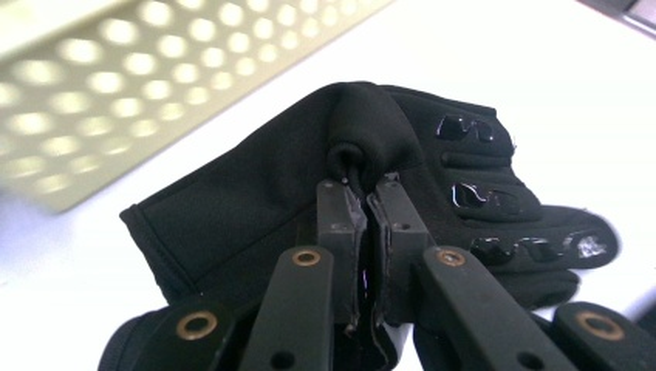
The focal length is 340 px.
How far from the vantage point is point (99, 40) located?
123 millimetres

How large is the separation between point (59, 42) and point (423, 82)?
0.565ft

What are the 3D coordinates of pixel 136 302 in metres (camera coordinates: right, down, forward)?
(-0.084, 0.051, 0.147)

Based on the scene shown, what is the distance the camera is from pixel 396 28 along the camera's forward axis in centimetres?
22.2

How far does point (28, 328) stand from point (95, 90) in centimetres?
10.6

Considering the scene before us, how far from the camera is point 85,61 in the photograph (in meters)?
0.124

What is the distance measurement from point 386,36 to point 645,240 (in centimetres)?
17.5

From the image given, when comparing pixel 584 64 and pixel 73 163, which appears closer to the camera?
pixel 73 163

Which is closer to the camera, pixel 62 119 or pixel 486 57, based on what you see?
pixel 62 119

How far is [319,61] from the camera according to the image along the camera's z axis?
210 millimetres

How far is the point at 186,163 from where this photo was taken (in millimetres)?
179

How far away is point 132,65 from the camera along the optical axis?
138 millimetres

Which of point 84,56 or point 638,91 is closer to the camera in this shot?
point 84,56

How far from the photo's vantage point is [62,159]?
0.145 m

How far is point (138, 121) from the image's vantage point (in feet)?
0.519

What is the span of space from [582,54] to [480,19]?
0.066 m

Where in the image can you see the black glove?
(256, 192)

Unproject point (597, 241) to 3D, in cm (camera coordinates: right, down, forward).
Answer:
(11.0, 2.3, 13.6)
